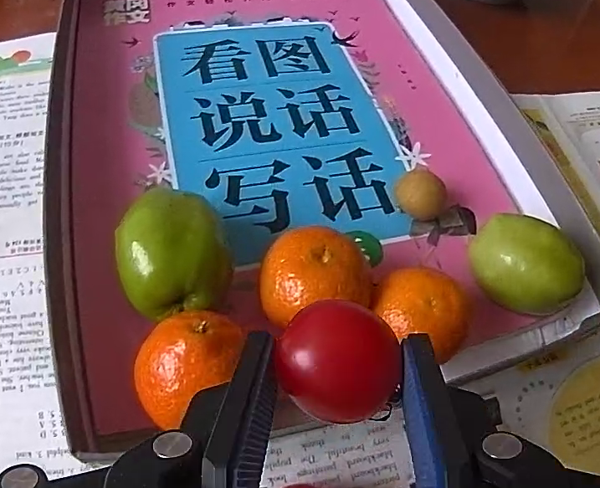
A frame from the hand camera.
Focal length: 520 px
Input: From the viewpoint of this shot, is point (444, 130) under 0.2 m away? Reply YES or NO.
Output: NO.
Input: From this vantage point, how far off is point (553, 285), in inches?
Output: 7.4 in.
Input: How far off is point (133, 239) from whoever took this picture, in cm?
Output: 16.9 cm.
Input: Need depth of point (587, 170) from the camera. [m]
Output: 0.294 m.
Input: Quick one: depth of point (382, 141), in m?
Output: 0.261 m.
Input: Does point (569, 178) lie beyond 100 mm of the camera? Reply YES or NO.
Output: YES.
